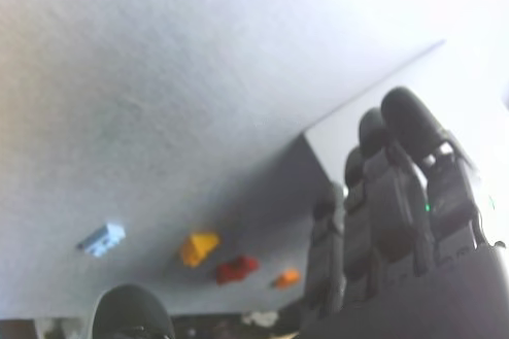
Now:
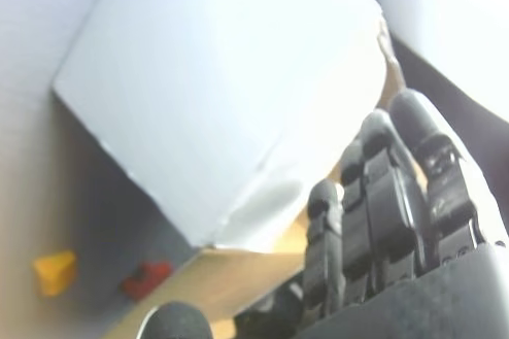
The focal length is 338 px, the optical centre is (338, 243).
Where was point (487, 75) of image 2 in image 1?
out of view
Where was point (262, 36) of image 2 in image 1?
[499, 182]
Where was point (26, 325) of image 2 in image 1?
[145, 278]
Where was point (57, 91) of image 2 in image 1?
[309, 138]
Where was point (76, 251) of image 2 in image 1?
[221, 236]
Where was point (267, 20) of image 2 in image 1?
[506, 173]
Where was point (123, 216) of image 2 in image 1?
[263, 220]
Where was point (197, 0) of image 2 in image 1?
[454, 134]
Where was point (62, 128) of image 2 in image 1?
[286, 157]
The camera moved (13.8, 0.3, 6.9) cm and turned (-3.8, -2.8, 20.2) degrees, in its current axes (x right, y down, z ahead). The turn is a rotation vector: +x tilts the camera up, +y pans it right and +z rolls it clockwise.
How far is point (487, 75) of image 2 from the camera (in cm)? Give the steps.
Same point in image 1: out of view, so can't triangulate
Depth ≈ 40.0 cm
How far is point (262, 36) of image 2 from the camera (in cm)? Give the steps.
Same point in image 1: (499, 182)
Lens distortion: small
Without the rotation = (499, 182) rotated by (3.8, 2.8, -20.2) degrees = (486, 100)
Parallax in x = 486 - 262 = 224 px
Pixels from centre = 486 - 338 = 148 px
Depth = (focal length × move right - pixels from centre × move ahead) / parallax = (338 × 13.8 - 148 × 6.9) / 224 = (4664.4 - 1021.2) / 224 = 3643.2 / 224 = 16.3 cm
